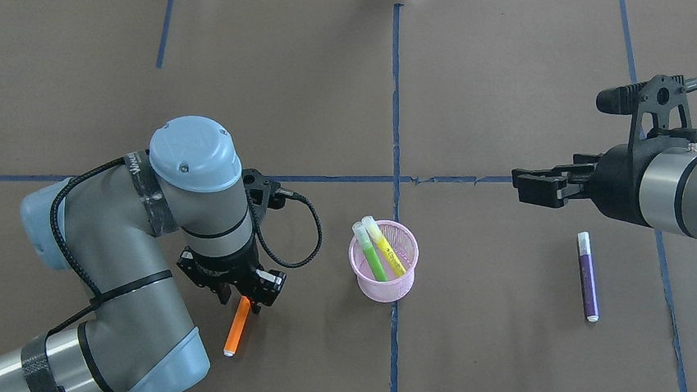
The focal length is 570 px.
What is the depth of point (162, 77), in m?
0.959
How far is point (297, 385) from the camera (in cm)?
78.7
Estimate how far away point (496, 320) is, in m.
0.820
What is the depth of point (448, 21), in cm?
101.2
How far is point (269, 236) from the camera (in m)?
0.861
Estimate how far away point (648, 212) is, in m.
0.504
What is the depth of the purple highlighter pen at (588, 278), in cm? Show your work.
Real size ≈ 13.5 cm
Edges: (583, 233), (593, 323)
Size in pixels = √((593 − 583)² + (323 − 233)²) = 91 px
Distance = focal length × real size / size in pixels = 570 × 13.5 / 91 = 84.6 cm
